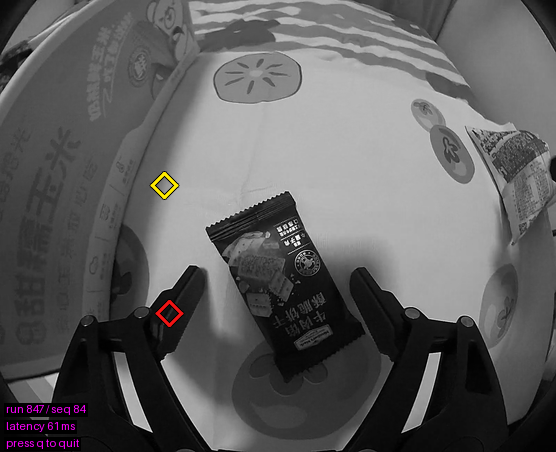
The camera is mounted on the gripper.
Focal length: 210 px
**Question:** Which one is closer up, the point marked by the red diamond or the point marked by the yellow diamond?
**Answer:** The point marked by the red diamond is the nearer one.

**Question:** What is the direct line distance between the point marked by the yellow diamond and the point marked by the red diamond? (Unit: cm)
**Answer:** ~8.3 cm

